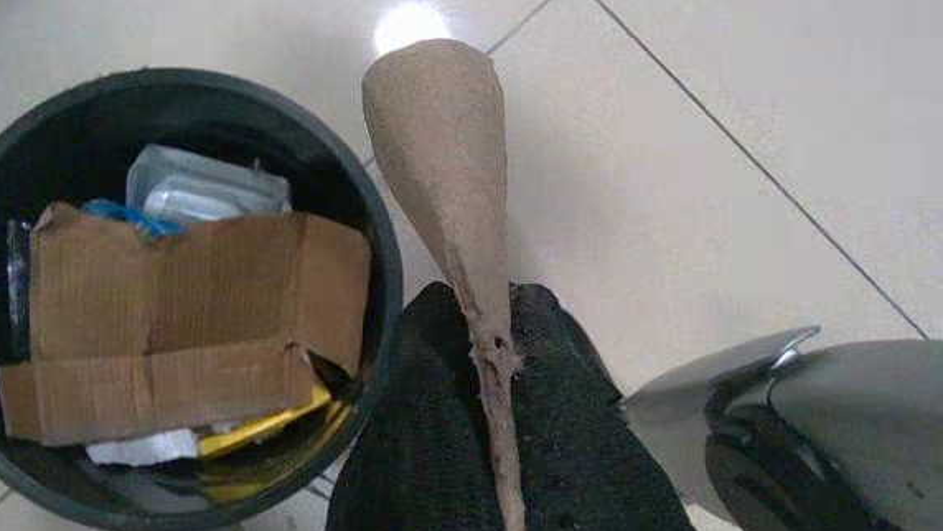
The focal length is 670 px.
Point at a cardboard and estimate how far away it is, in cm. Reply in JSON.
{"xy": [190, 328], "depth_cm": 39.0}
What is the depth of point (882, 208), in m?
0.66
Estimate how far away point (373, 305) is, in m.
0.41
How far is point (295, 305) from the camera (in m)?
0.41
